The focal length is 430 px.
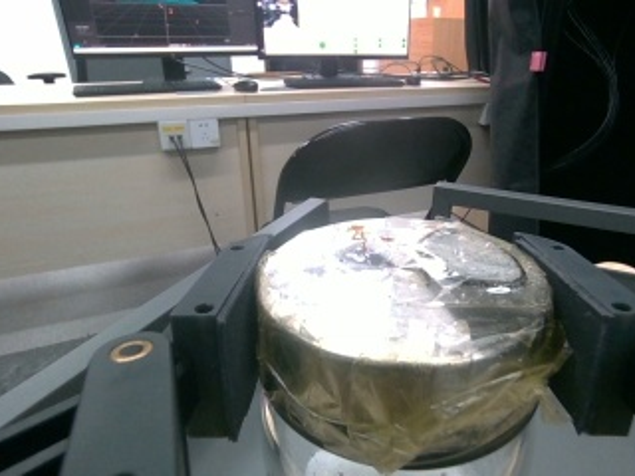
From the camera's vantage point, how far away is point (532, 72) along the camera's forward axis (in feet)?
4.14

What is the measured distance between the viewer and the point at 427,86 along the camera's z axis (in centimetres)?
160.7

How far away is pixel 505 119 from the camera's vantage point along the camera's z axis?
136.6 centimetres

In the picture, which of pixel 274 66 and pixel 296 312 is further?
pixel 274 66

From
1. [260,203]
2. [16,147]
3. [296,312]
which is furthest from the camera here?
[260,203]

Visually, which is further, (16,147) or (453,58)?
(453,58)

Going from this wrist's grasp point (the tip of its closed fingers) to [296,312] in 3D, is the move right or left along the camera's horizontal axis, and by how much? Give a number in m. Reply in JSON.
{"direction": "left", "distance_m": 0.022}

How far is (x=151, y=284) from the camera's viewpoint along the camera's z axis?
176.1 cm

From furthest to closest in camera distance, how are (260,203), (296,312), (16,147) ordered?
(260,203) > (16,147) > (296,312)

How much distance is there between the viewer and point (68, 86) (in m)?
1.61

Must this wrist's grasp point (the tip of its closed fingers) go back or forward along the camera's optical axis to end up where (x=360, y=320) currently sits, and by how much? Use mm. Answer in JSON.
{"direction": "back", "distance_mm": 37}

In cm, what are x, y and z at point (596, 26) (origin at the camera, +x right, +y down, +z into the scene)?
(84.3, -64.0, 123.3)

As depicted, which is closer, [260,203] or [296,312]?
[296,312]

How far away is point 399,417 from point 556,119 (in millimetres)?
1538

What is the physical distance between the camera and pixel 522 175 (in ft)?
4.55

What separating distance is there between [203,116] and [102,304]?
821 millimetres

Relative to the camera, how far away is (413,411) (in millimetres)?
68

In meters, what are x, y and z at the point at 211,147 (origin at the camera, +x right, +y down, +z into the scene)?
(-0.338, -0.290, 1.417)

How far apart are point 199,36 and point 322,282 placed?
1682 mm

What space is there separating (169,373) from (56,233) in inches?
60.52

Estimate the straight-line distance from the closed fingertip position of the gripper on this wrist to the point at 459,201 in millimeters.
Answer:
251

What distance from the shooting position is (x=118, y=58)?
155.4 centimetres

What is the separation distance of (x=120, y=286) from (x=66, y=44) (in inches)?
34.40

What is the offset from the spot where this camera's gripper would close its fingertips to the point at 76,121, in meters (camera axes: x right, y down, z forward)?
(-0.693, -0.334, 1.152)

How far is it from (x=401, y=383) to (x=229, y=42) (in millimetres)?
1712

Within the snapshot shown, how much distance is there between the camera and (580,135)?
130.8 centimetres

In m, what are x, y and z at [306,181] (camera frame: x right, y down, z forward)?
(-0.021, -0.121, 0.932)
